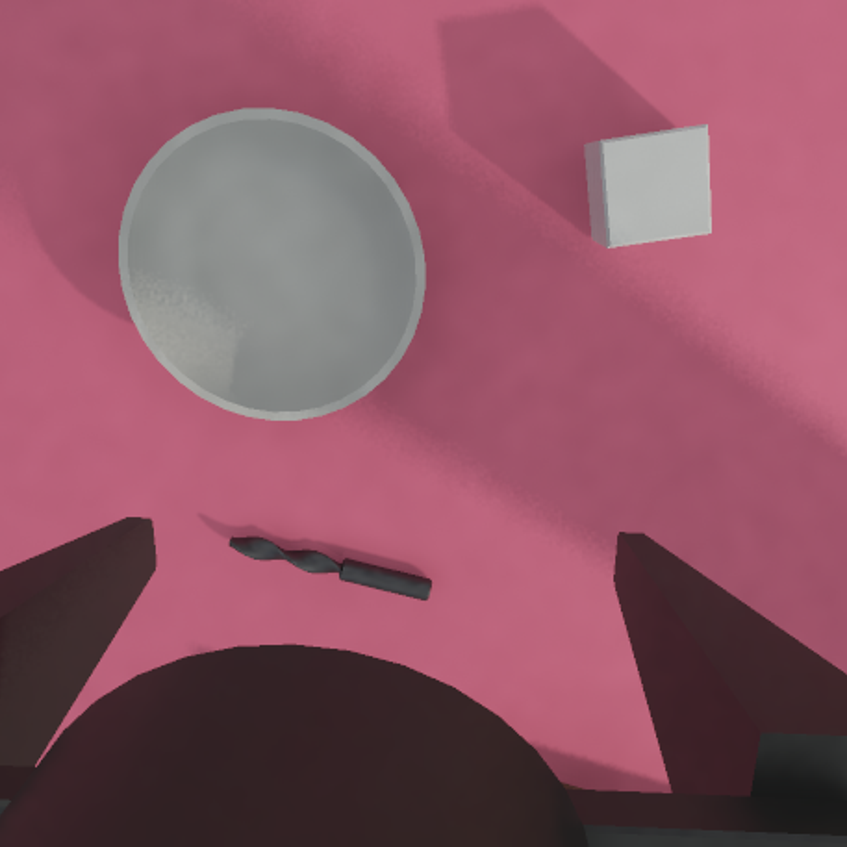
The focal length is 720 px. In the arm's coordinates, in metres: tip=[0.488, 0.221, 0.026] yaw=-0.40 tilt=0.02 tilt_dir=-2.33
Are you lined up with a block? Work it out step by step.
Block: at (649, 186)
Going straight down, the gripper lands at: (416, 405)
Offset right in the picture ≈ 0.068 m
Offset up in the picture ≈ 0.079 m
Picture right, in the arm's axes = (cos(yaw), sin(yaw)) = (cos(-0.40), sin(-0.40)) = (0.921, -0.389)
Picture up, in the arm's axes = (-sin(yaw), cos(yaw)) = (0.389, 0.921)
Move = offset right × picture right + offset up × picture up = 0.068 × (0.921, -0.389) + 0.079 × (0.389, 0.921) = (0.093, 0.046) m
Goal = tip + move = (0.488, 0.221) + (0.093, 0.046) = (0.581, 0.267) m
Length of the move = √(0.093² + 0.046²) = 0.104 m
Lined up (within 0.02 m)? 0.104 ≥ 0.02, so no
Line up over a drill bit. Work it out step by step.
Drill bit: at (345, 569)
Going straight down, the gripper lands at: (416, 405)
Offset right in the picture ≈ -0.026 m
Offset up in the picture ≈ -0.064 m
Picture right, in the arm's axes = (cos(yaw), sin(yaw)) = (cos(-0.40), sin(-0.40)) = (0.921, -0.389)
Picture up, in the arm's axes = (-sin(yaw), cos(yaw)) = (0.389, 0.921)
Move = offset right × picture right + offset up × picture up = -0.026 × (0.921, -0.389) + (-0.064) × (0.389, 0.921) = (-0.049, -0.049) m
Goal = tip + move = (0.488, 0.221) + (-0.049, -0.049) = (0.439, 0.172) m
Length of the move = √((-0.049)² + (-0.049)²) = 0.069 m
Lined up already (within 0.02 m)? 0.069 ≥ 0.02, so no
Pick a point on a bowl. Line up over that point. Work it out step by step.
Bowl: at (271, 264)
Going straight down, the gripper lands at: (416, 405)
Offset right in the picture ≈ -0.051 m
Offset up in the picture ≈ 0.050 m
Picture right, in the arm's axes = (cos(yaw), sin(yaw)) = (cos(-0.40), sin(-0.40)) = (0.921, -0.389)
Picture up, in the arm's axes = (-sin(yaw), cos(yaw)) = (0.389, 0.921)
Move = offset right × picture right + offset up × picture up = -0.051 × (0.921, -0.389) + 0.050 × (0.389, 0.921) = (-0.028, 0.066) m
Goal = tip + move = (0.488, 0.221) + (-0.028, 0.066) = (0.460, 0.287) m
Length of the move = √((-0.028)² + 0.066²) = 0.072 m
Lined up already (within 0.02 m)? 0.072 ≥ 0.02, so no
